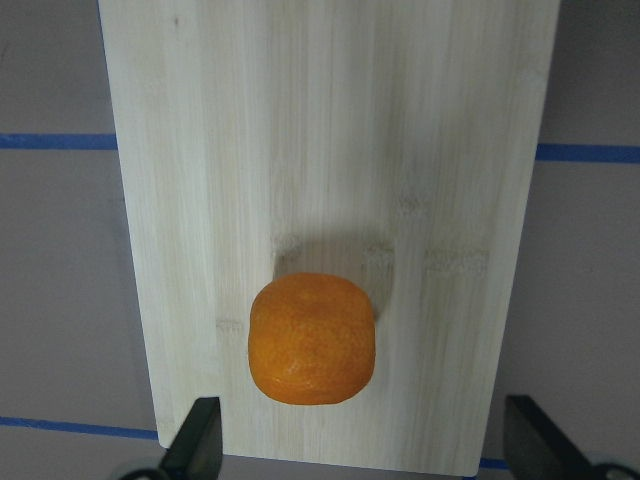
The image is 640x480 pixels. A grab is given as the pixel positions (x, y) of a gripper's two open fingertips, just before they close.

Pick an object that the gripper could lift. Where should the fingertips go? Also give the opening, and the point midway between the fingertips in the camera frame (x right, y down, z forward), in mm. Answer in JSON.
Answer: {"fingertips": [[239, 319], [388, 343]], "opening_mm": 77, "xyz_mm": [-6, 47, 235]}

